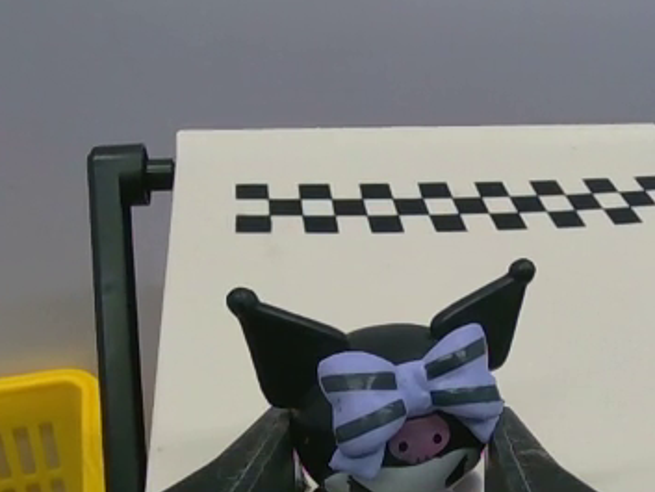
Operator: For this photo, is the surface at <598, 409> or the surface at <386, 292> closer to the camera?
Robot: surface at <598, 409>
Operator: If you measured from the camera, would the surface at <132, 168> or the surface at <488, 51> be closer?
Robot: surface at <132, 168>
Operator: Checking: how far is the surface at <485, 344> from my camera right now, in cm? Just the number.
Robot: 12.1
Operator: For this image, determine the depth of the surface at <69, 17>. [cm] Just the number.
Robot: 39.3
